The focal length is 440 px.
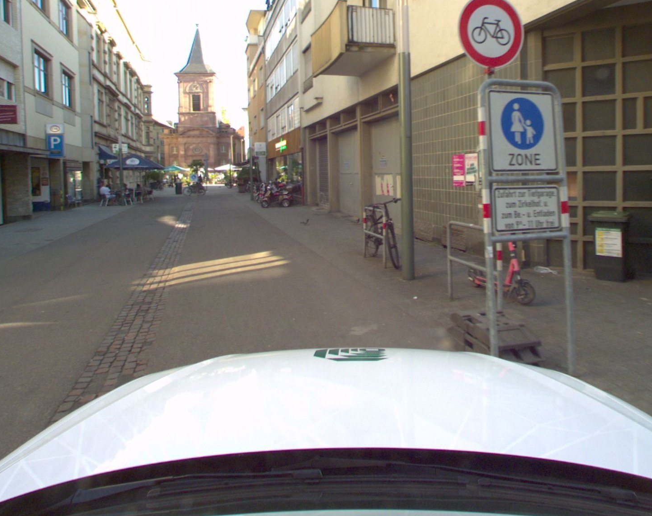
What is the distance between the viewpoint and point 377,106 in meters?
11.9

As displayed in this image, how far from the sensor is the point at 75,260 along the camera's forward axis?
28.6 feet

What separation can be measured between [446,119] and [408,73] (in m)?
2.68

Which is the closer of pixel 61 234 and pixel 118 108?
pixel 61 234

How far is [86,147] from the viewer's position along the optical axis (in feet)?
84.2

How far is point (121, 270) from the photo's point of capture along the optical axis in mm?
7879

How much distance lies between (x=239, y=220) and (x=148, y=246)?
18.7 ft

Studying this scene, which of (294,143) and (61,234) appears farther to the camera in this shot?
(294,143)

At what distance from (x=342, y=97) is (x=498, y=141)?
1214cm

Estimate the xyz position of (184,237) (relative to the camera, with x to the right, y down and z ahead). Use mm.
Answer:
(-3813, -596, 12041)

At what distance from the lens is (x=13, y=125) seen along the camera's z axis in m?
16.1

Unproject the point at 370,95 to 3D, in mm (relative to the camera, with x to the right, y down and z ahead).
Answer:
(1268, -4577, 11840)

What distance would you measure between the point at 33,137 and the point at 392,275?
18.5m

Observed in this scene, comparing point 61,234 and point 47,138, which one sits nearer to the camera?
point 61,234

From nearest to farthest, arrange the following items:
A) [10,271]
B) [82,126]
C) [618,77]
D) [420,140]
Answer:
[618,77]
[10,271]
[420,140]
[82,126]

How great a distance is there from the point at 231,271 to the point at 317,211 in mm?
10723

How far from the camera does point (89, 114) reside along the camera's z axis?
25.7m

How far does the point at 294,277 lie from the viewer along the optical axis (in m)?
6.95

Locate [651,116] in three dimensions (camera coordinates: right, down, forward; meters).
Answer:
(4.54, -1.92, 5.63)

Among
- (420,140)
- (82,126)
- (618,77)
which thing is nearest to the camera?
(618,77)

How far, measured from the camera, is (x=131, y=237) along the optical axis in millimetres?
12150

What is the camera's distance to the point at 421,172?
9527mm

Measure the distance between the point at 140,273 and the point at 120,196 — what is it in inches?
777
